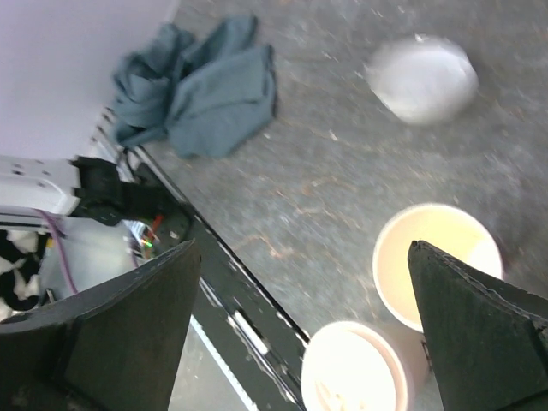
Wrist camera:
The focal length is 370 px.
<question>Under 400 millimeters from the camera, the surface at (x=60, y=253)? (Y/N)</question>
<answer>N</answer>
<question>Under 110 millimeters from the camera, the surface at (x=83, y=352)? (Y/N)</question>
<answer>Y</answer>
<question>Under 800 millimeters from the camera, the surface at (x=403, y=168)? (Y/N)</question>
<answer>Y</answer>
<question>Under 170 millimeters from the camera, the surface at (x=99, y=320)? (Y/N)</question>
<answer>Y</answer>
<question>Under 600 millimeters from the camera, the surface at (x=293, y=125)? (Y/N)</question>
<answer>Y</answer>
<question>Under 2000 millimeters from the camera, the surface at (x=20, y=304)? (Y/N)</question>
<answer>Y</answer>
